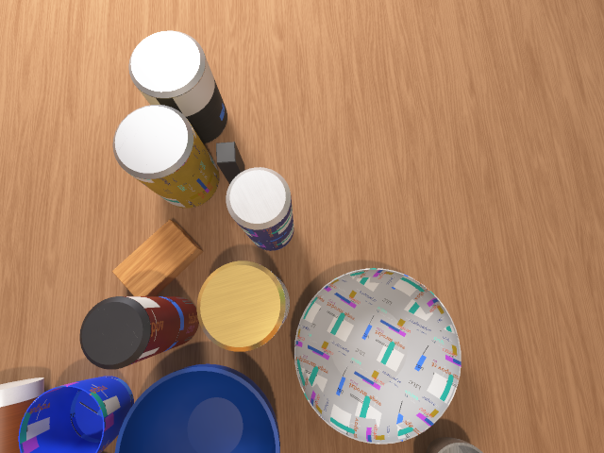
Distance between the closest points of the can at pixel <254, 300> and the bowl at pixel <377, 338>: 0.014 meters
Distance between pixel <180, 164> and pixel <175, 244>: 0.106 meters
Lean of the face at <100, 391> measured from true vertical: 4°
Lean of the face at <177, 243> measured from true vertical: 90°
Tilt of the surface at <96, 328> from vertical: 90°
